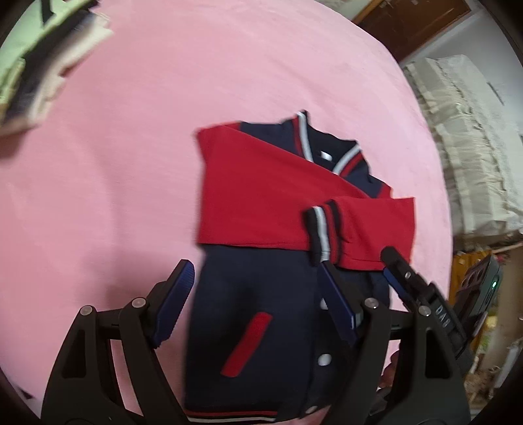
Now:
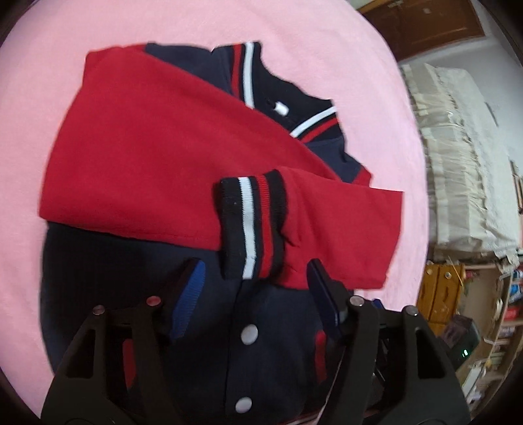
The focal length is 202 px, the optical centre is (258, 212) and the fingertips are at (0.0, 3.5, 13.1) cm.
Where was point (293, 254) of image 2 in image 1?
[348, 247]
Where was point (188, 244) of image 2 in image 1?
[292, 248]
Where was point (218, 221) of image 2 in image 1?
[307, 233]
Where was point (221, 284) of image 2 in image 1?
[310, 270]
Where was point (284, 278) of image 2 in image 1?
[344, 263]
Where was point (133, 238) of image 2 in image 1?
[262, 247]
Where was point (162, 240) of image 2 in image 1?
[277, 247]
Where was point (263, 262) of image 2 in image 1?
[332, 253]
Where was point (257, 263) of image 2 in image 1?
[330, 254]
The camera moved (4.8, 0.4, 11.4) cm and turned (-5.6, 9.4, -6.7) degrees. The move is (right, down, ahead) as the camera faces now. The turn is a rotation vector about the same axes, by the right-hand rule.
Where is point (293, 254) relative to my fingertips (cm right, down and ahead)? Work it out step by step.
Match in image 1: (348, 247)
Lens distortion: too large to triangulate
Depth ≈ 16.2 cm
Right of the camera ≈ 2.9 cm
Down from the camera ≈ 3.5 cm
Offset = (right, down, depth) − fingertips = (2.9, 3.5, 16.2) − (0.0, 3.5, 13.1) = (2.9, 0.0, 3.1) cm
Would closing now pinch that exact spot? no
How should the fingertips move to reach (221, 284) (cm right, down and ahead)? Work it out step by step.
Match in image 1: (310, 270)
Lens distortion: too large to triangulate
Depth ≈ 14.4 cm
Right of the camera ≈ -2.8 cm
Down from the camera ≈ 5.5 cm
Offset = (right, down, depth) − fingertips = (-2.8, 5.5, 14.4) − (0.0, 3.5, 13.1) = (-2.8, 2.0, 1.3) cm
Would closing now pinch that exact spot? no
